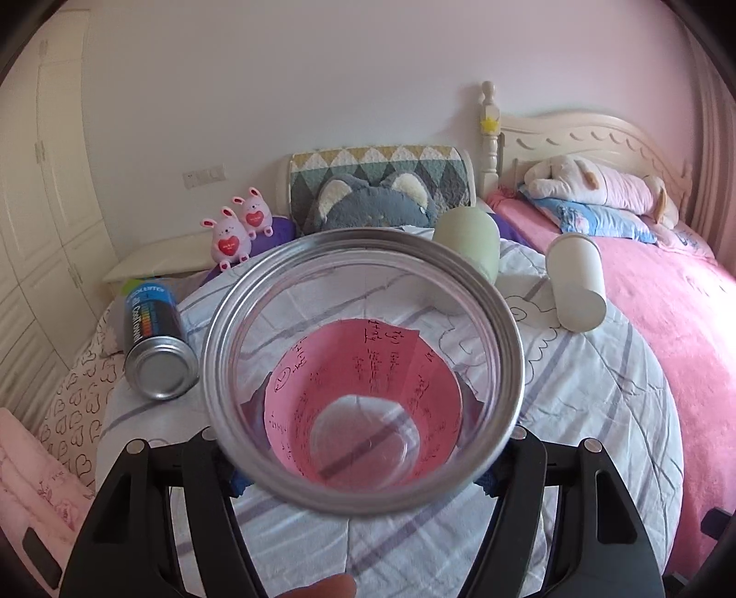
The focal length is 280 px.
> What's the range from the camera to the blue-and-silver can seen at (154, 336)?
The camera is separated from the blue-and-silver can seen at (154, 336) by 16.9 cm.
> Which is the closer of the two, the point at (175, 265) or the grey plush cushion seen at (373, 203)?
In the depth comparison of the point at (175, 265) and the grey plush cushion seen at (373, 203), the closer one is the grey plush cushion seen at (373, 203).
> Could you tell me how far apart the grey plush cushion seen at (373, 203) and the blue-and-silver can seen at (154, 336) really are?
As the crow flies, the grey plush cushion seen at (373, 203) to the blue-and-silver can seen at (154, 336) is 80.0 cm.
> The point at (373, 480) — depth?
Along the camera's viewing axis, the point at (373, 480) is 14.0 cm out.
